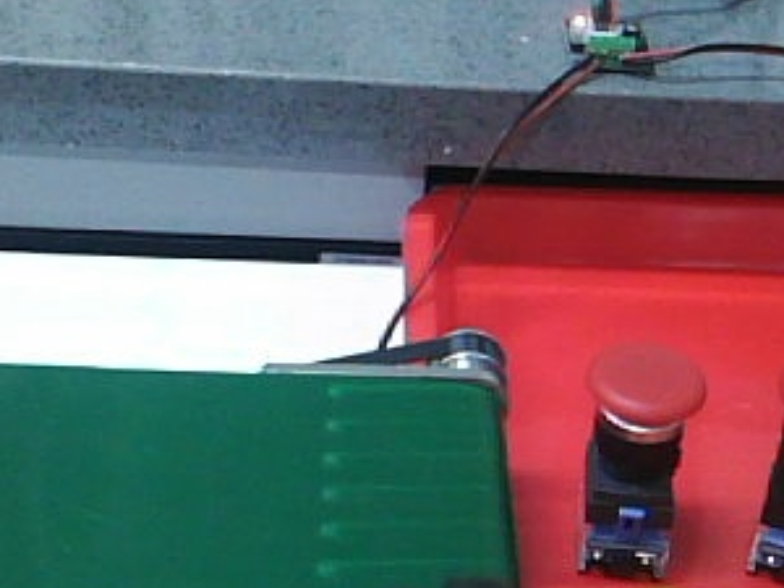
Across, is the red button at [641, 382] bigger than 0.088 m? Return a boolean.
false
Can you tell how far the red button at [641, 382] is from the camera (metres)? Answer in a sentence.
It's 0.408 m away.
